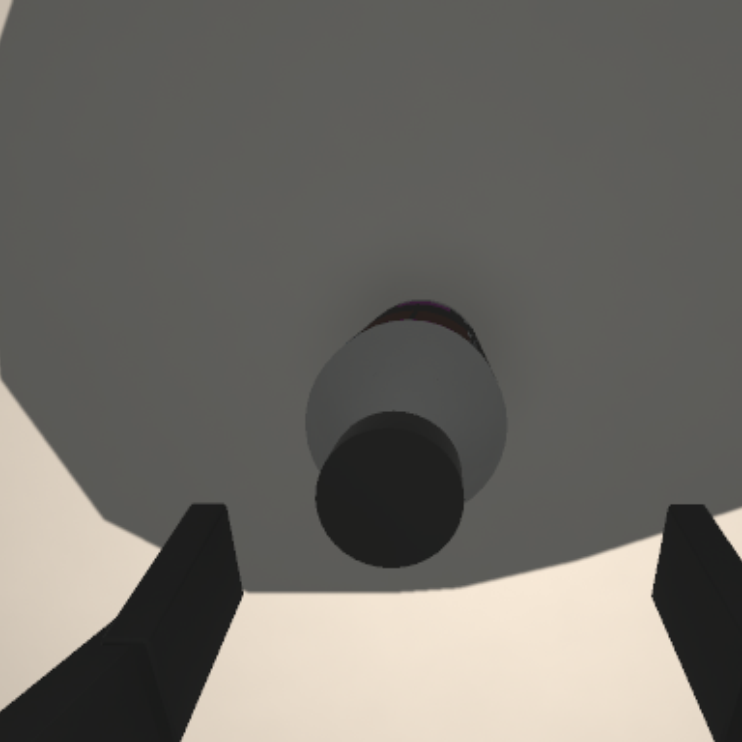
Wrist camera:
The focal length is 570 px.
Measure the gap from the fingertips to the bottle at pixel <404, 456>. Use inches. About 1.0 inches
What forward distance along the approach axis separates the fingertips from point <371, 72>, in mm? About 195 millimetres
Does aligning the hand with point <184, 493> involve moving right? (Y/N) N
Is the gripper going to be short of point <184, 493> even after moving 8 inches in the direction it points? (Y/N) N
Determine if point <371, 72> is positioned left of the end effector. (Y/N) Y
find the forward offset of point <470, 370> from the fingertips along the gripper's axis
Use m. About 0.047 metres
